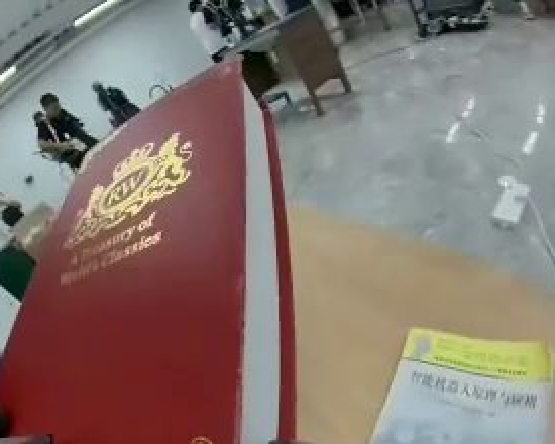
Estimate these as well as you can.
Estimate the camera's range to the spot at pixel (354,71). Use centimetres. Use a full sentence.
The spot at pixel (354,71) appears at a camera distance of 299.4 cm.
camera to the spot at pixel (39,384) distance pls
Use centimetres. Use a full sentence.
The distance from the camera to the spot at pixel (39,384) is 7.7 cm.
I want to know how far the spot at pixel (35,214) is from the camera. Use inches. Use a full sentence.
Along the camera's viewing axis, the spot at pixel (35,214) is 105.6 in out.
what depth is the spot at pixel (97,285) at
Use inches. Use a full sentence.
The distance from the camera to the spot at pixel (97,285) is 3.8 in.
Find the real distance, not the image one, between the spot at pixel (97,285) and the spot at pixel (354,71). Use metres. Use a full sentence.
The 3D distance between the spot at pixel (97,285) and the spot at pixel (354,71) comes to 3.333 m.
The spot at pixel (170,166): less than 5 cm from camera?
No.
